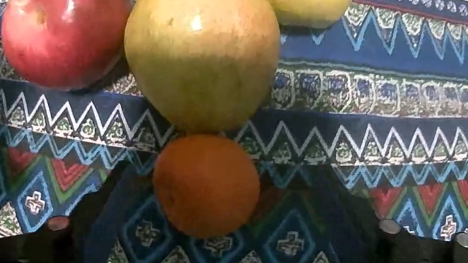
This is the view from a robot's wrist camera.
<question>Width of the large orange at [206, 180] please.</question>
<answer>approx. 4.1 centimeters</answer>
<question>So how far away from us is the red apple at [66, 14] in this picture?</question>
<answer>approx. 10.8 centimeters</answer>
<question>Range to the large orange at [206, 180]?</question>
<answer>approx. 10.3 centimeters</answer>
